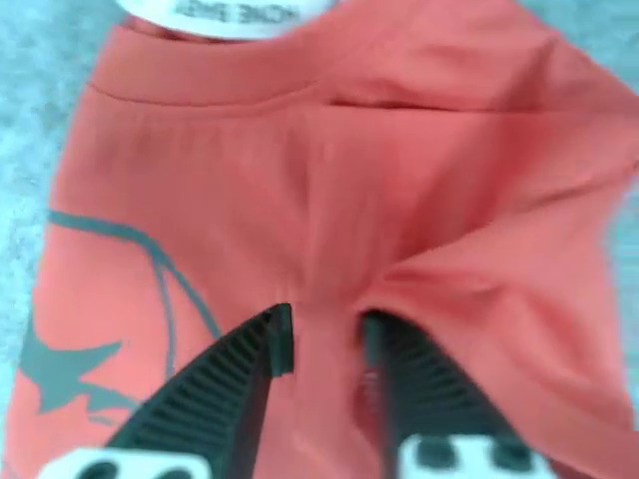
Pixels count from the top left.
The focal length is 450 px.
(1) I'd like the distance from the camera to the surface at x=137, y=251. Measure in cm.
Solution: From the lens, the surface at x=137, y=251 is about 12.2 centimetres away.
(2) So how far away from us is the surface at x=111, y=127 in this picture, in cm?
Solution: The distance from the camera to the surface at x=111, y=127 is 11.1 centimetres.
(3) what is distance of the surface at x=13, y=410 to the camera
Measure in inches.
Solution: The surface at x=13, y=410 sits 5.2 inches from the camera.
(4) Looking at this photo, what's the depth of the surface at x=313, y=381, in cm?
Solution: The camera sees the surface at x=313, y=381 at a depth of 12.4 centimetres.
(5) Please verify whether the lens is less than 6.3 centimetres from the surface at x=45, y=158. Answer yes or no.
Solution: No
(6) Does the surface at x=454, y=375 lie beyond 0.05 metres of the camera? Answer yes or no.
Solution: Yes
